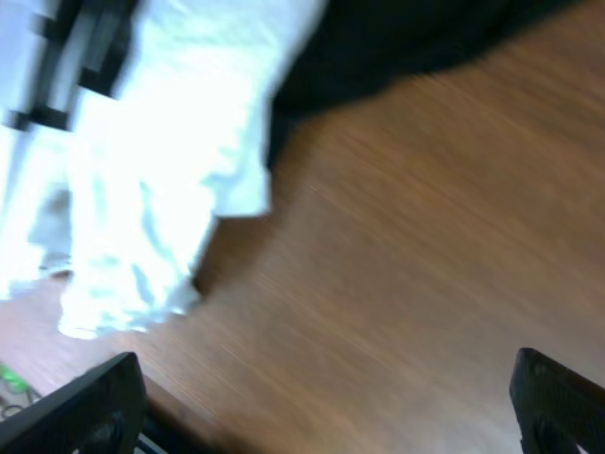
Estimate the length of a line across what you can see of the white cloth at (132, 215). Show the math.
Actual span ≈ 16.4 cm
Edge pixels: (132, 48), (132, 328)
Apparent span = 328 − 48 = 280 px
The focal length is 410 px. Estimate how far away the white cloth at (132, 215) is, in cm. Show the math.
Distance = focal length × actual span / apparent span = 410 × 16.4 / 280 = 24.0 cm
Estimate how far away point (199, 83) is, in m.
0.21
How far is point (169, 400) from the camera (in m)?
0.31
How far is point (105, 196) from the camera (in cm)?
22.9
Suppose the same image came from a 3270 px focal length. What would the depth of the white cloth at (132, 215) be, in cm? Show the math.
Distance = focal length × actual span / apparent span = 3270 × 16.4 / 280 = 191.5 cm
